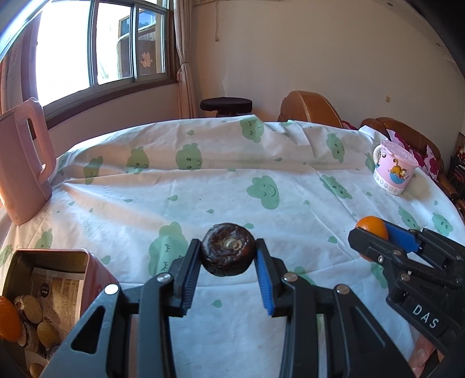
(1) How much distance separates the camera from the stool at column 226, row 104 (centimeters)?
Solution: Estimated at 172.2 centimeters.
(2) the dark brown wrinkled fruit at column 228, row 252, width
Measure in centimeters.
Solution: About 3.5 centimeters.
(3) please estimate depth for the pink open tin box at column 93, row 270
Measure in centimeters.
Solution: About 9.9 centimeters from the camera.
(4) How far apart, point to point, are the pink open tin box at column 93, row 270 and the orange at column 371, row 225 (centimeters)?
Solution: roughly 22.2 centimeters
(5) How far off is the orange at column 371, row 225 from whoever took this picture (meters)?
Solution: That's 0.108 meters.
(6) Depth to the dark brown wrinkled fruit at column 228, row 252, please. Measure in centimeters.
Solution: I'd say 10.4 centimeters.
